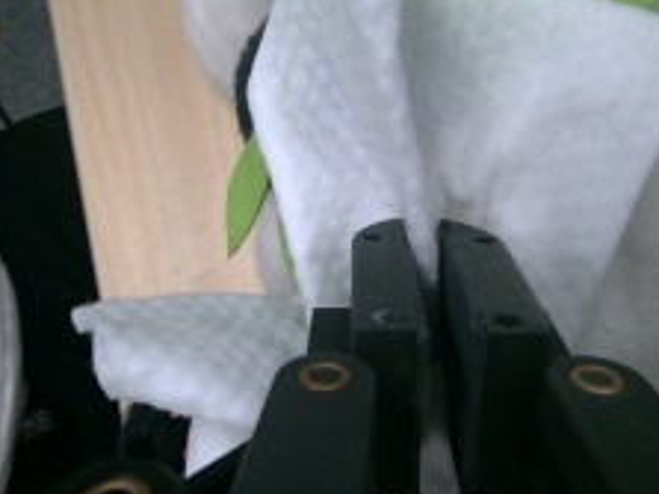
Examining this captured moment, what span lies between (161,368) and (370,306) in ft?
0.16

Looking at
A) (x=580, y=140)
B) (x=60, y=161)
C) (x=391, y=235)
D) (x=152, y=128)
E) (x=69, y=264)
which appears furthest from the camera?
(x=60, y=161)

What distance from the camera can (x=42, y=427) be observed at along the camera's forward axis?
304mm

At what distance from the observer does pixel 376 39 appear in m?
0.10

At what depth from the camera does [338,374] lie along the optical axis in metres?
0.07

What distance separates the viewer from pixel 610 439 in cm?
6.0

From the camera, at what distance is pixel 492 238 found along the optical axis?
0.327 ft

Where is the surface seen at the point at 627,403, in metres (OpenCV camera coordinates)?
(0.031, 0.016, 0.065)

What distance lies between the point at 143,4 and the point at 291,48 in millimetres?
173

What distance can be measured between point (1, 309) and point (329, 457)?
0.28 meters

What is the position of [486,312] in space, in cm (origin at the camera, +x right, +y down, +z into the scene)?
(1.9, 0.8, 7.8)

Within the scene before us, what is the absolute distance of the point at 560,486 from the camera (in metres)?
0.07

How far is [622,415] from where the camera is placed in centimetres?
6.3

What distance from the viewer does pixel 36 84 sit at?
3.637 ft

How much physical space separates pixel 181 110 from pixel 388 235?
0.516 ft

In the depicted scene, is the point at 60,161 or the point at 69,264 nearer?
the point at 69,264

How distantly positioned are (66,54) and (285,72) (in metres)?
0.18

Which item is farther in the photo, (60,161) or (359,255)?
(60,161)

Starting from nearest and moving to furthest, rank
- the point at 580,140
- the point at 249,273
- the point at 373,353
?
the point at 373,353, the point at 580,140, the point at 249,273

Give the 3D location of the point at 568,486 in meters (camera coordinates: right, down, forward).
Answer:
(0.024, 0.024, 0.065)

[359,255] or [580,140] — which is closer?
[359,255]

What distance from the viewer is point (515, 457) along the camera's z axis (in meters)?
0.08

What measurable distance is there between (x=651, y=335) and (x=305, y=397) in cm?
11.4
